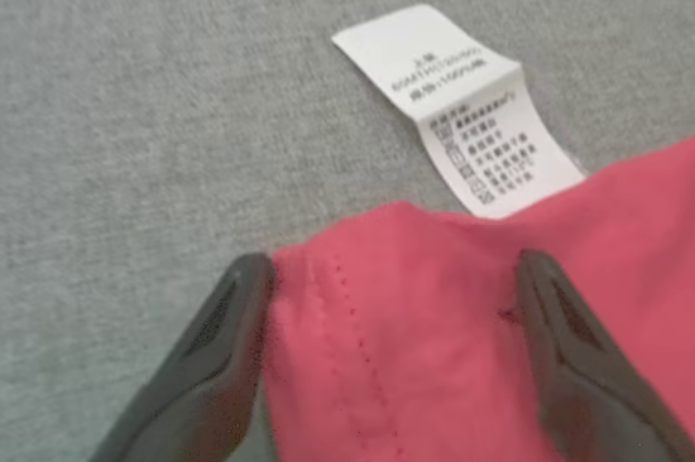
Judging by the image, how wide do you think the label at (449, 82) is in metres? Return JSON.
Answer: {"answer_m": 0.028}
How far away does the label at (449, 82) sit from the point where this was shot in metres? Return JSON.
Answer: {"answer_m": 0.136}
